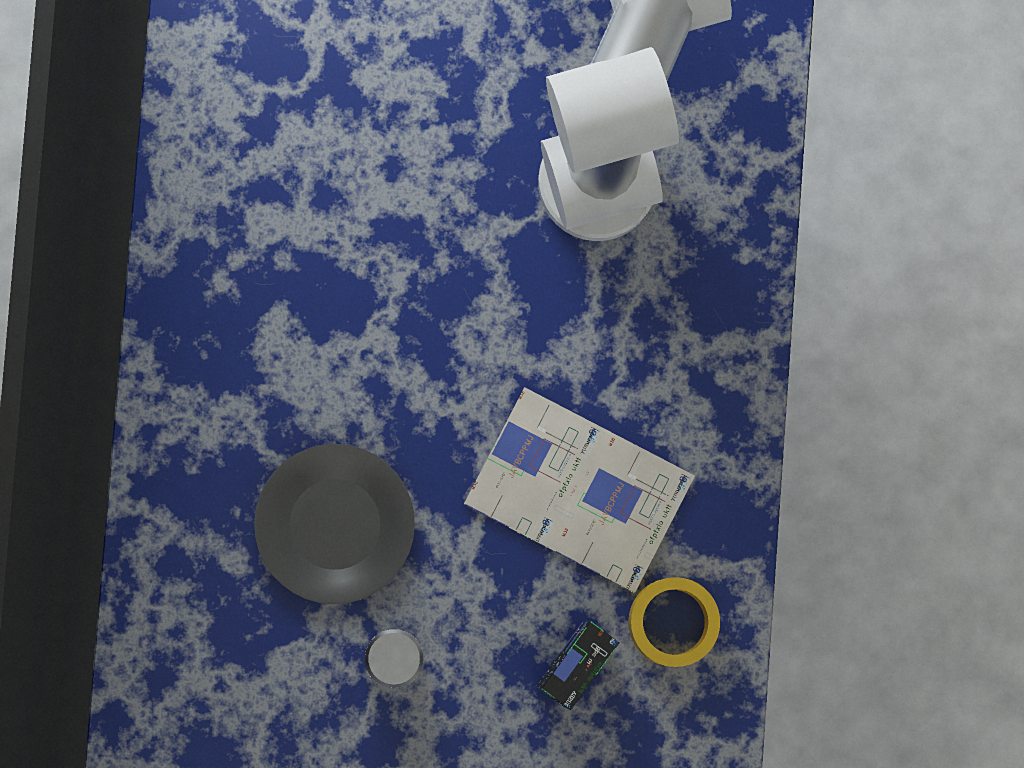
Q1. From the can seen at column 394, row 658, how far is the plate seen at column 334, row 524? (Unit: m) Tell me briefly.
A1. approx 0.21 meters

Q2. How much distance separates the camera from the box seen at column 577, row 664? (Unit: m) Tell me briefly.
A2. It's about 3.54 meters away.

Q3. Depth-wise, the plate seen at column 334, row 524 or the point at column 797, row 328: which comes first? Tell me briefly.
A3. the plate seen at column 334, row 524

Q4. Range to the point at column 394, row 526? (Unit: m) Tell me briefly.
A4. The depth is 3.71 meters.

